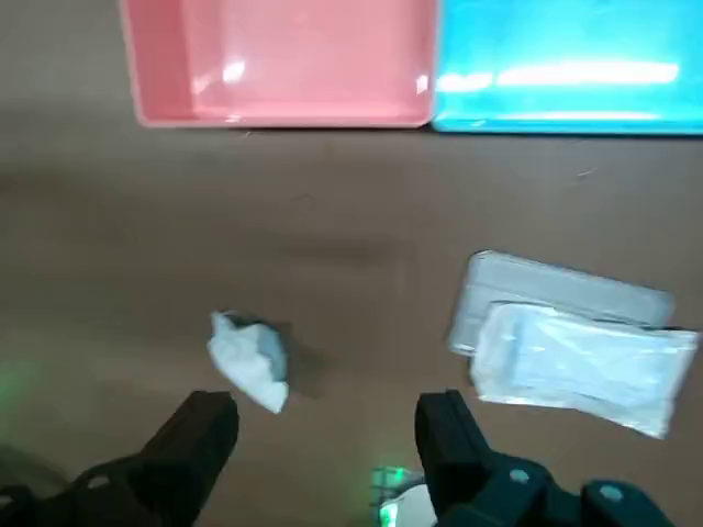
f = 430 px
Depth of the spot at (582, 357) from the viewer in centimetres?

52.1 cm.

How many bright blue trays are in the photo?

There is one bright blue tray.

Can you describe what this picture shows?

A brown surface holds a pink tray and a blue tray, a crumpled pale blue item, and flat items in clear wrapping, with black gripper parts at the bottom edge.

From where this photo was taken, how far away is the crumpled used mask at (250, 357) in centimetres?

62.8 cm.

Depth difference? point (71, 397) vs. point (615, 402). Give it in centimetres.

26.3 cm.

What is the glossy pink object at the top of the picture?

It is a shallow plastic tray.

